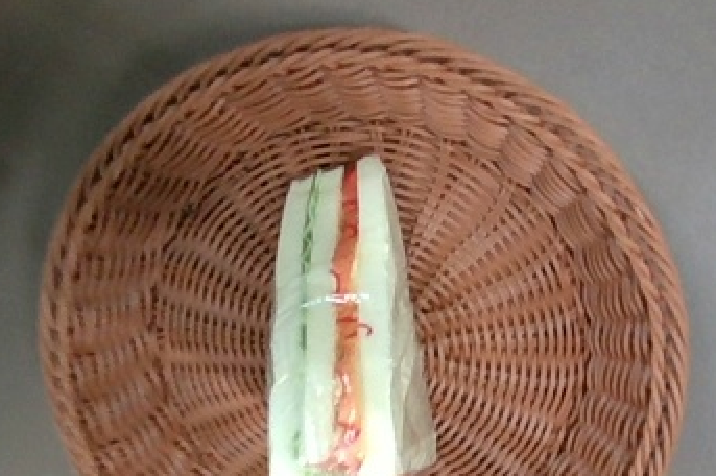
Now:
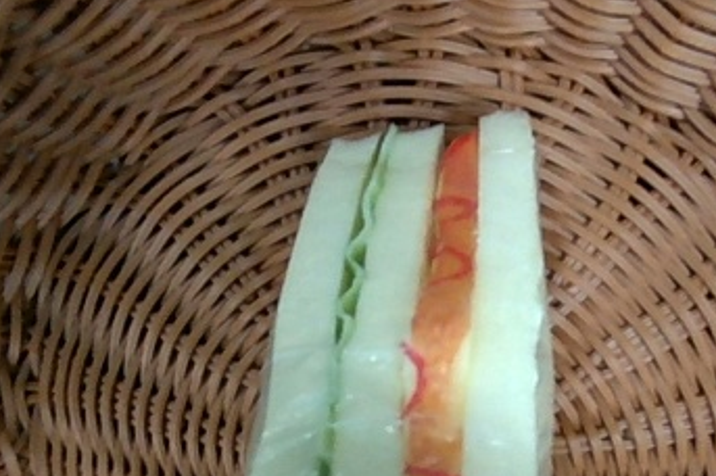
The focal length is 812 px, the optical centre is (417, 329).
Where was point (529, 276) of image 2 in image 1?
[381, 232]
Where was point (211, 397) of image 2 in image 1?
[254, 322]
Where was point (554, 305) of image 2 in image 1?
[420, 245]
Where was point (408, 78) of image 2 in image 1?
[325, 143]
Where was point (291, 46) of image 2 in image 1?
[265, 136]
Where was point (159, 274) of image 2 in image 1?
[218, 262]
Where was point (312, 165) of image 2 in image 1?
[284, 193]
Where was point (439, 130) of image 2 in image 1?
[341, 168]
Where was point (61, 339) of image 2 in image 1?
[172, 304]
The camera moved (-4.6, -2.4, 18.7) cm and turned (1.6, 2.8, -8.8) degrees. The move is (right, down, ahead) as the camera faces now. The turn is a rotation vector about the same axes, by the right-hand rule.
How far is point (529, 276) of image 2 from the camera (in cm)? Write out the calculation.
Match in image 1: (381, 232)
Lens distortion: small
Without the rotation = (381, 232) rotated by (-1.6, -2.8, 8.8) degrees = (355, 247)
Parallax in x = 355 - 529 = -174 px
Pixels from centre = 355 - 417 = -62 px
Depth = (focal length * move right - pixels from centre * move ahead) / parallax = (812 * (-4.6) - (-62) * 18.7) / (-174) = (-3735.2 - (-1159.4)) / (-174) = -2575.8 / (-174) = 14.8 cm
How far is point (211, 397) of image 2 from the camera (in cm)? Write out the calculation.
Match in image 1: (254, 322)
Lens distortion: small
Without the rotation = (254, 322) rotated by (-1.6, -2.8, 8.8) degrees = (214, 316)
Parallax in y = 316 - 397 = -81 px
Pixels from centre = 316 - 329 = -13 px
Depth = (focal length * move down - pixels from centre * move ahead) / parallax = (812 * (-2.4) - (-13) * 18.7) / (-81) = (-1948.8 - (-243.1)) / (-81) = -1705.7 / (-81) = 21.1 cm
